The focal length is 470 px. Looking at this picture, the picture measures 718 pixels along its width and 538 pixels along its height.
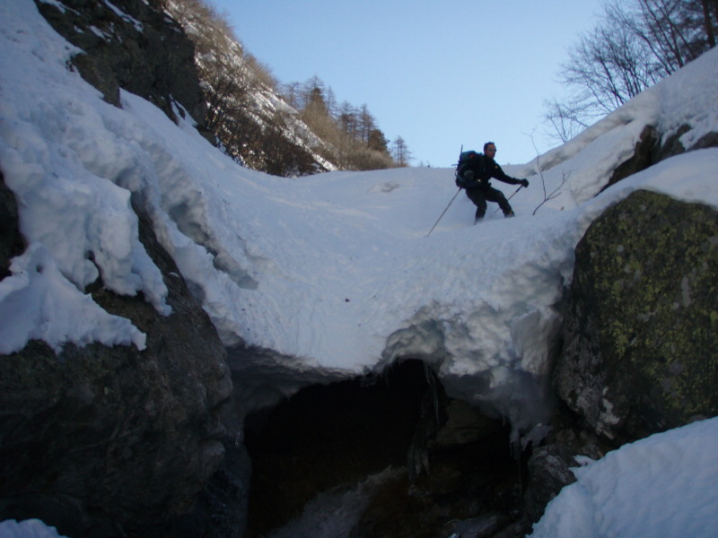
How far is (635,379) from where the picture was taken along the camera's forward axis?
13.7ft

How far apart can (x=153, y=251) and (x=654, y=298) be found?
4.68 m

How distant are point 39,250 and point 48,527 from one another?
70.5 inches

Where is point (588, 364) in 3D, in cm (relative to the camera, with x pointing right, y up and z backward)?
(224, -94, -463)

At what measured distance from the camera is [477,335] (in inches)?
219

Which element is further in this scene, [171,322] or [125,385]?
[171,322]

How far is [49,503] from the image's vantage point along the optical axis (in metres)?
3.15

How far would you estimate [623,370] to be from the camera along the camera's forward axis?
14.1ft

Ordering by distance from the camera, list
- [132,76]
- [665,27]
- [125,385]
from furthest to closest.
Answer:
[665,27]
[132,76]
[125,385]

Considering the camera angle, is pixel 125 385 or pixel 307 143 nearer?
pixel 125 385

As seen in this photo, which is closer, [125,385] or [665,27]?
[125,385]

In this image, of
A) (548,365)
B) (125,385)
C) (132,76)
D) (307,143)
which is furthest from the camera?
(307,143)

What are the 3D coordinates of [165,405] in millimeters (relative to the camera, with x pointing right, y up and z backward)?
(-1521, -1077, -3723)

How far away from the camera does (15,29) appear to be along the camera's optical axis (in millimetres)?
6980

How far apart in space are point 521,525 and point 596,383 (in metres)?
1.48

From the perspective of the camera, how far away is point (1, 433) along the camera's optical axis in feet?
8.96

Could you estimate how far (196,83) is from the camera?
13414 millimetres

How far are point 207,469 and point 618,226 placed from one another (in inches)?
175

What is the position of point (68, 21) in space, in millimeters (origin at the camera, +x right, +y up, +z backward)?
(-5268, 4486, -8586)

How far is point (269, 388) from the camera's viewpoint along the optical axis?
6.25 m

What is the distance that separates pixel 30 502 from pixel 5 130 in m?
2.69

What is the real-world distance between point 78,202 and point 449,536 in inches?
202

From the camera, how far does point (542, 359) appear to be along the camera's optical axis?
17.2 feet
